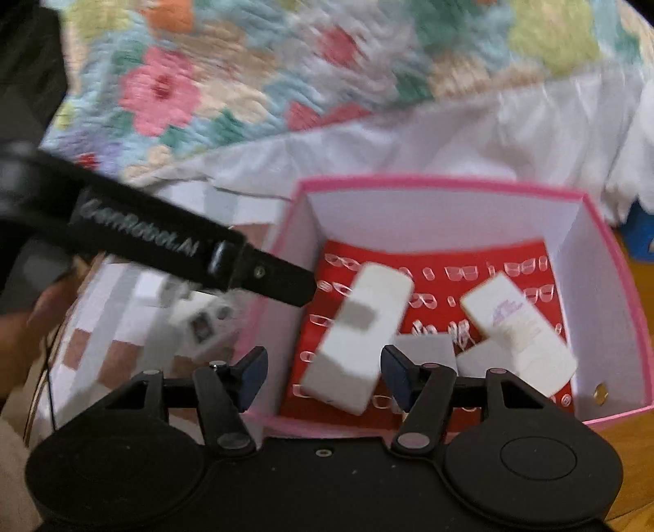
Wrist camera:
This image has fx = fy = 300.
greater camera distance (pixel [224, 242], pixel [159, 173]) - pixel [159, 173]
pixel [73, 373] camera distance - 34 centimeters
camera depth of pixel [393, 309] - 25 centimeters
